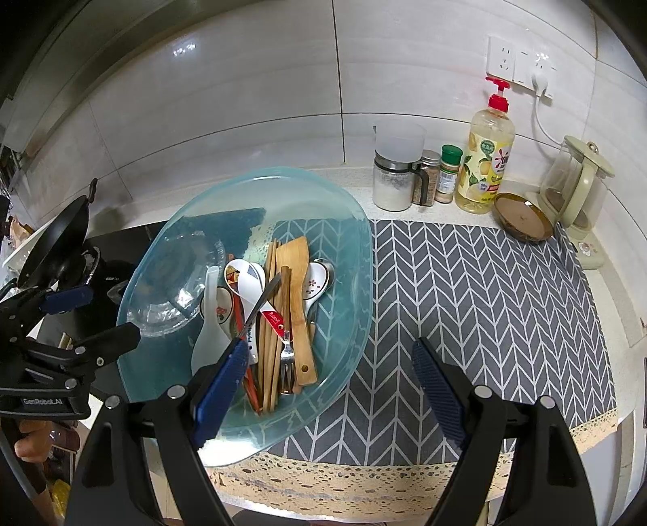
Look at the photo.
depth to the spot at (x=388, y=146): 34.0 centimeters
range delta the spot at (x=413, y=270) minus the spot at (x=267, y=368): 8.8 centimeters
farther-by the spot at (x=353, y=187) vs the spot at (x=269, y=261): 14.1 centimeters
